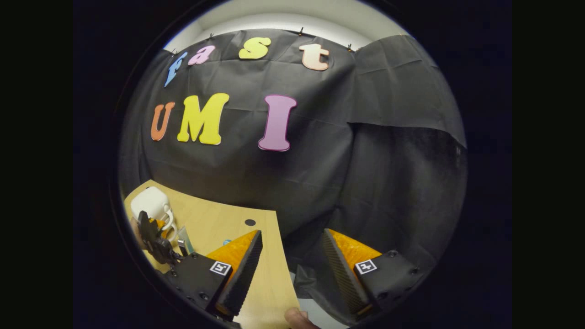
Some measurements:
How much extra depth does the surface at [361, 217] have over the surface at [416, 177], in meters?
0.229 m
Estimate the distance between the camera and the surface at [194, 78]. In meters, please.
0.554 m
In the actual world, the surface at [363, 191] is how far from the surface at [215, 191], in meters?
0.810 m
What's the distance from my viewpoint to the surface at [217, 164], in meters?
0.660 m
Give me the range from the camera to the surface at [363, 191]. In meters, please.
0.703 m
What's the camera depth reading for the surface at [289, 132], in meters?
0.696 m
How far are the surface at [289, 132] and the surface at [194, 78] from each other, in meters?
0.750 m
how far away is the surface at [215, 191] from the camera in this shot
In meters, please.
0.694 m
